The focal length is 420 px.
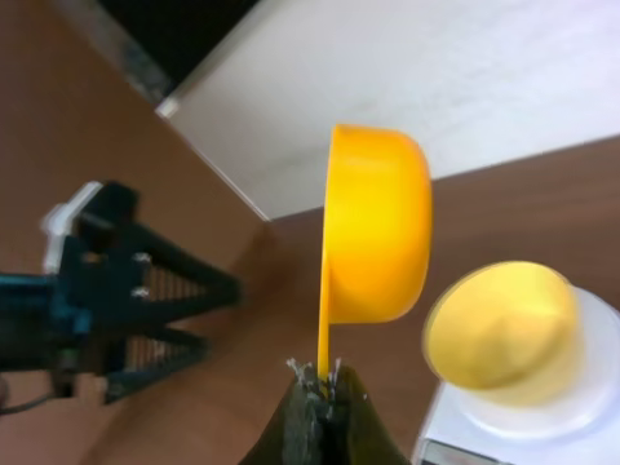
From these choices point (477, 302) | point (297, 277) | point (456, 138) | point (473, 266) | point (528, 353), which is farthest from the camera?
point (297, 277)

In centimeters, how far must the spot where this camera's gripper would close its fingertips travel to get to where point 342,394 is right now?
1.9

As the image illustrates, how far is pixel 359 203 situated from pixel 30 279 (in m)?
0.227

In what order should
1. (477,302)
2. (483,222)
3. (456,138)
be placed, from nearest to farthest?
(477,302) < (483,222) < (456,138)

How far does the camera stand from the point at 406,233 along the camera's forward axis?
0.329 feet

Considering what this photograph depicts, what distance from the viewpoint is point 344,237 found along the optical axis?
0.098 m

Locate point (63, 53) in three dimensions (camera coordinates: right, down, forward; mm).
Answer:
(-529, -386, 924)

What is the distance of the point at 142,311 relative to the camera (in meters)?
0.222

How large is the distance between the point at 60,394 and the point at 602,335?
0.374 m

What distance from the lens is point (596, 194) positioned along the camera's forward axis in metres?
0.450

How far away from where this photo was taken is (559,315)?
0.322 m

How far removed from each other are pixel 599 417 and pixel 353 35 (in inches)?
21.09

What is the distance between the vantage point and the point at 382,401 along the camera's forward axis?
0.444m

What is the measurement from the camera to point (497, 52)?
0.501 meters

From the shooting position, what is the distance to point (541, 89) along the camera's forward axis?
0.505 meters

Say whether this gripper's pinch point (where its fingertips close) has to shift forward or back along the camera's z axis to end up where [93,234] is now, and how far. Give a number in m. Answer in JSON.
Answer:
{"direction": "forward", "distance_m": 0.185}

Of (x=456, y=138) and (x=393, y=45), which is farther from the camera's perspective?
(x=456, y=138)

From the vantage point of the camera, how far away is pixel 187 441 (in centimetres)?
63.6

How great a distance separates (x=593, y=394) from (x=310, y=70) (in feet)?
1.928

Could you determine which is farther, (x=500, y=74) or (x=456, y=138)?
(x=456, y=138)

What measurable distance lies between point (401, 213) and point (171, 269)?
185mm

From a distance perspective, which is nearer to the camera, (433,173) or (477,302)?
(477,302)

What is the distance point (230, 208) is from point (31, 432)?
606 mm

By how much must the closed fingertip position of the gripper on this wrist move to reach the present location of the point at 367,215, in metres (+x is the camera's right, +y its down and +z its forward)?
(0.009, -0.039, 0.005)

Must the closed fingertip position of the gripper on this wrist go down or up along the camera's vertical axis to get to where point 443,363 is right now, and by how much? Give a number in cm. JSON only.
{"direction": "down", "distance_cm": 7.2}

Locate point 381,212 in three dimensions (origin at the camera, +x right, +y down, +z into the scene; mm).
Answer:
(17, -5, 100)

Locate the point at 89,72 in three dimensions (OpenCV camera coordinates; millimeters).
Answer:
(-487, -354, 949)
